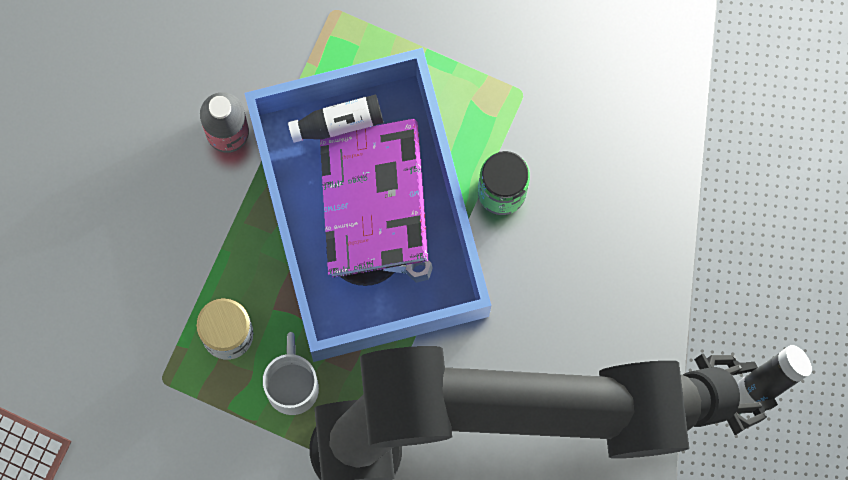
the bottle seen at (775, 376) observed depth (m):
3.84
more distant of the surface at (808, 1) / the jar seen at (503, 183):
surface at (808, 1)
the book seen at (373, 199) z-depth (m):
4.17
camera range to the surface at (139, 423) (m):
4.22
the surface at (267, 87) range from camera (m):
4.18
